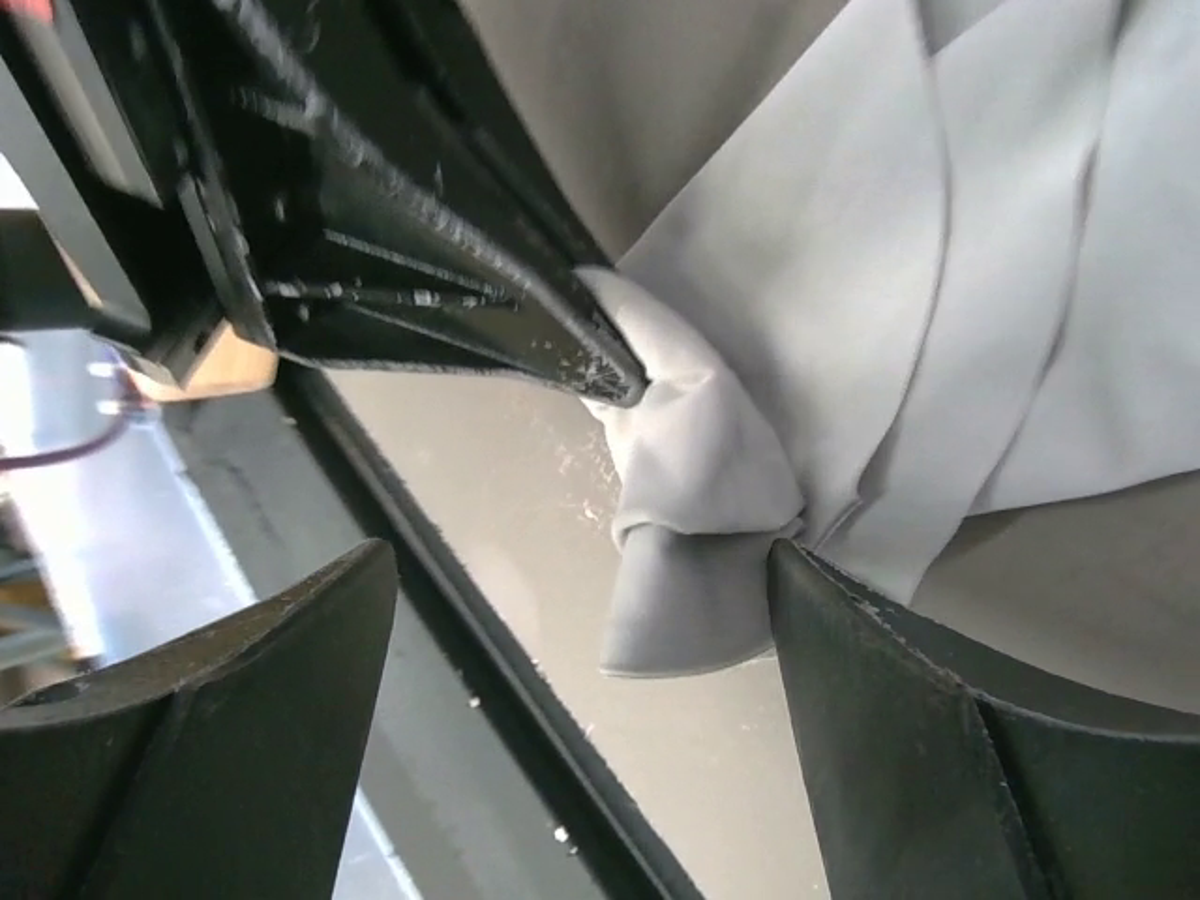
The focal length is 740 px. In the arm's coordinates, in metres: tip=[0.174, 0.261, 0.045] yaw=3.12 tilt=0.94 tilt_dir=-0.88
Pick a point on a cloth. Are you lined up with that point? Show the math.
Cloth: pixel (902, 254)
Where the gripper would land if lowered vertically: (689, 515)
Gap right in the image ≈ 0.047 m
Gap up in the image ≈ 0.060 m
Image right, in the arm's axes = (cos(yaw), sin(yaw)) = (cos(3.12), sin(3.12)) = (-1.000, 0.022)
Image up, in the arm's axes = (-sin(yaw), cos(yaw)) = (-0.022, -1.000)
Move = gap right × image right + gap up × image up = 0.047 × (-1.000, 0.022) + 0.060 × (-0.022, -1.000) = (-0.048, -0.059) m
New position = tip + move = (0.174, 0.261) + (-0.048, -0.059) = (0.126, 0.202) m
Length of the move = √((-0.048)² + (-0.059)²) = 0.076 m
Lined up (within 0.02 m)? 0.076 ≥ 0.02, so no
